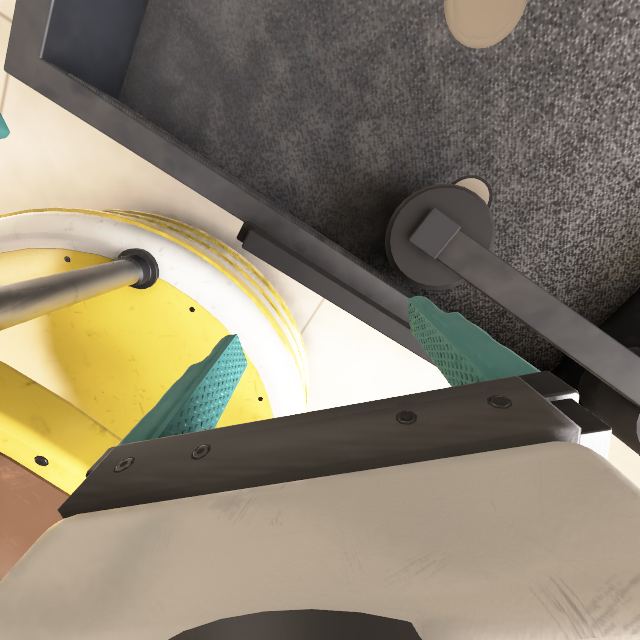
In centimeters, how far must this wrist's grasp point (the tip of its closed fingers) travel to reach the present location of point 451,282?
18.9

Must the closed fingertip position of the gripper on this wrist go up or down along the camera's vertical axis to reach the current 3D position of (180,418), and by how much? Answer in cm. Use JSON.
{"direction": "down", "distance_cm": 3.0}

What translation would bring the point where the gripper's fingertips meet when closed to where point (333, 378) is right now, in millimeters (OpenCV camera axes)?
(27, 118, 427)

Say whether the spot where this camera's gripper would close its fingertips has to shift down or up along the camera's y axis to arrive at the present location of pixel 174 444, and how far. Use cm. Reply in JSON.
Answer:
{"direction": "down", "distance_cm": 2.4}

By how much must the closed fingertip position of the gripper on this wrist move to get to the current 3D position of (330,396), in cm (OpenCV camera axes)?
(2.1, 16.1, 44.4)

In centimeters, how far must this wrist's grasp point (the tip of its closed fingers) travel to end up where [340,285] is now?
10.3

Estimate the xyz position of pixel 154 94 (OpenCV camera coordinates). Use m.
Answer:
(-0.199, -0.271, 0.340)

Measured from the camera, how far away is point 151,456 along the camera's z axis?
0.072 m

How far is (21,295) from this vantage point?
7.67 inches

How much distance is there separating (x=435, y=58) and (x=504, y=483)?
44.0 centimetres

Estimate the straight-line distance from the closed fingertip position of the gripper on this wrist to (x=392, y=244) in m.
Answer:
0.174

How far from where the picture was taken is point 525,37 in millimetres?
316

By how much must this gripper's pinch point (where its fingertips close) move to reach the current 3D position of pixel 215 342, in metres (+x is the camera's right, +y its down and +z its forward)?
(-0.138, 0.021, 0.181)

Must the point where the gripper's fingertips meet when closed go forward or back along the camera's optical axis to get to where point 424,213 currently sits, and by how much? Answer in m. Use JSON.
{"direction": "forward", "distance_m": 0.112}

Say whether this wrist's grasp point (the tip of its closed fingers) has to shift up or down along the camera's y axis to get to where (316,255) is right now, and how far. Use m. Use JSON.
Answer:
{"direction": "up", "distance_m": 0.078}

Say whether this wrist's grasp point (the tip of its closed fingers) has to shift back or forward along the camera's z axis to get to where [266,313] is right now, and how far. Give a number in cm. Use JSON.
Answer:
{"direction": "forward", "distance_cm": 19.9}

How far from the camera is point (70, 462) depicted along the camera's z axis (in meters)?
0.123

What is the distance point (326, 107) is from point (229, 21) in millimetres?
135

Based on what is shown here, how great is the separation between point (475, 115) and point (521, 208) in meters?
0.132

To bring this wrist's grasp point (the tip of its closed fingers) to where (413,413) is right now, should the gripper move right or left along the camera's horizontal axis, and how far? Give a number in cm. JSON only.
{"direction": "right", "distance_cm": 1.9}
